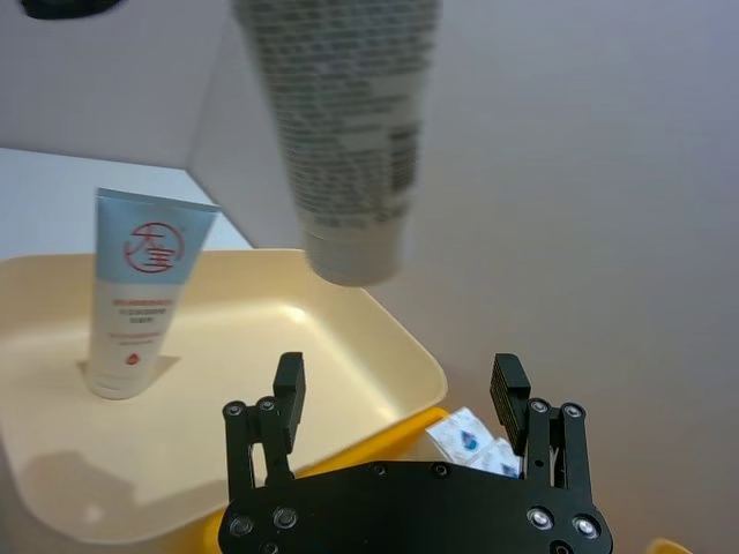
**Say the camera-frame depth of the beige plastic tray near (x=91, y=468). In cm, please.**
Approximately 31.4 centimeters.

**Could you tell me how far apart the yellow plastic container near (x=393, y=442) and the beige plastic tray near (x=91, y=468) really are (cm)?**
Estimated: 21.6 centimeters.

